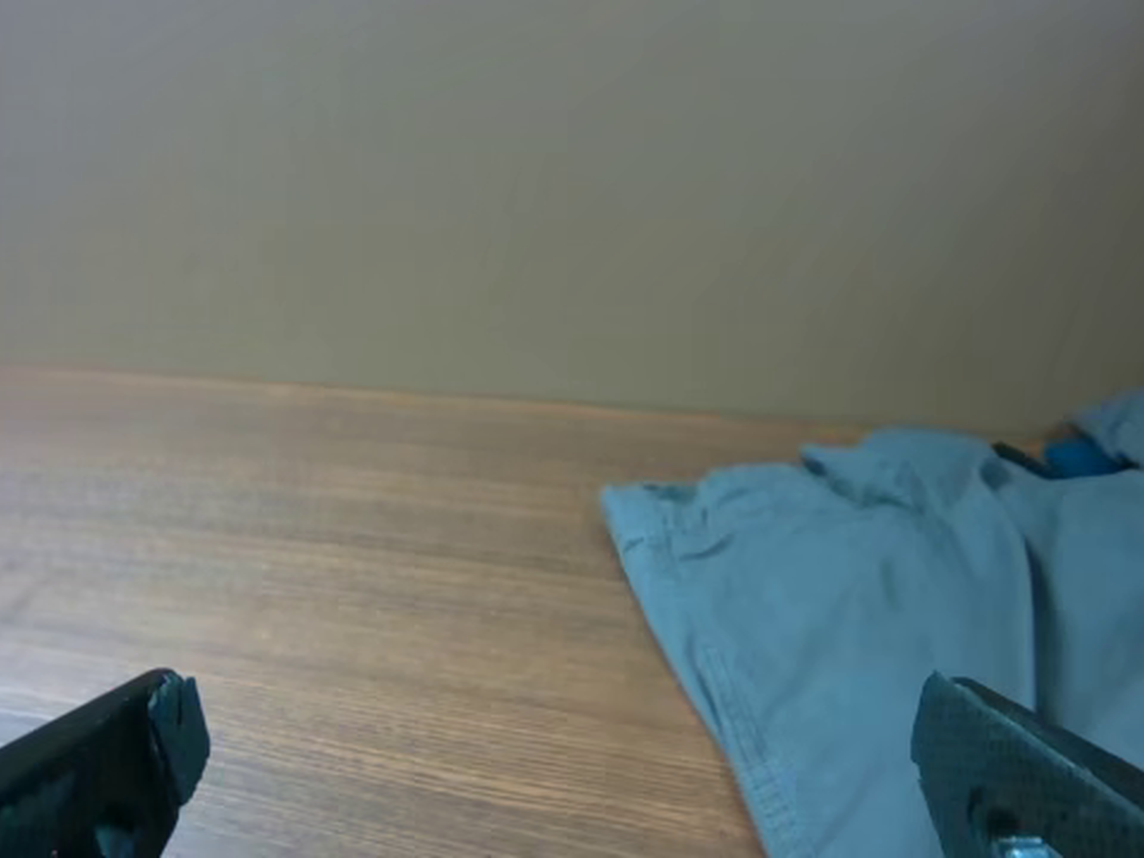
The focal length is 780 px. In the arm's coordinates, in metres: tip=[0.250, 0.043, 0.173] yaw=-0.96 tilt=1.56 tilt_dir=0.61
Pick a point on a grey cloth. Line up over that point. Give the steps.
Grey cloth: pixel (887, 561)
Where the gripper would land: below the image
Offset right in the image ≈ 0.171 m
Offset up in the image ≈ 0.266 m
Image right, in the arm's axes = (cos(yaw), sin(yaw)) = (cos(-0.96), sin(-0.96)) = (0.574, -0.819)
Image up, in the arm's axes = (-sin(yaw), cos(yaw)) = (0.819, 0.574)
Move = offset right · image right + offset up · image up = 0.171 · (0.574, -0.819) + 0.266 · (0.819, 0.574) = (0.316, 0.013) m
New position = tip + move = (0.250, 0.043) + (0.316, 0.013) = (0.566, 0.056) m
Length of the move = √(0.316² + 0.013²) = 0.316 m
Lined up before moving (within 0.02 m)? 0.316 ≥ 0.02, so no
